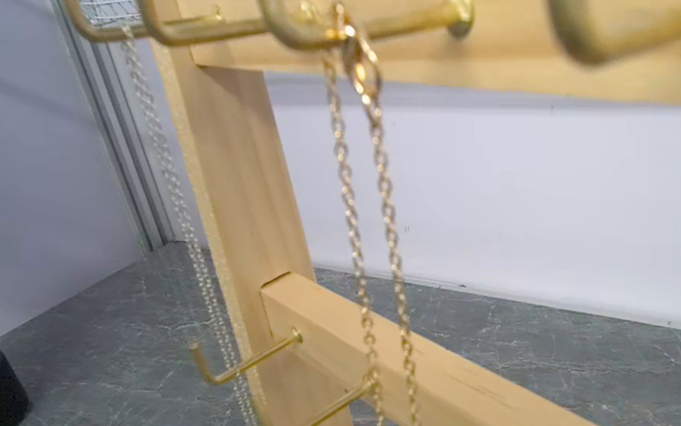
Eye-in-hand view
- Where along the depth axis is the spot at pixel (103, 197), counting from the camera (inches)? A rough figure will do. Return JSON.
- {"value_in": 29}
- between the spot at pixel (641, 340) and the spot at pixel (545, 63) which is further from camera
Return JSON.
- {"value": "spot at pixel (641, 340)"}
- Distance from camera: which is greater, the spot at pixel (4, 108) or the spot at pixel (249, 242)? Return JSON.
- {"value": "spot at pixel (4, 108)"}
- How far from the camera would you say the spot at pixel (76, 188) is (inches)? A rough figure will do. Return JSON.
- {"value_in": 28}
